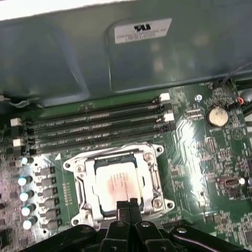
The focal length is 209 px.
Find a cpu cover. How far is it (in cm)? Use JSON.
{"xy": [81, 181], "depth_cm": 20.4}
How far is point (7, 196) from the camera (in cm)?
20.7
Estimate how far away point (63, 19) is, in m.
0.095
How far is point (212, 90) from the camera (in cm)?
22.2
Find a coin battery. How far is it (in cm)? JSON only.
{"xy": [217, 117], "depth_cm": 21.3}
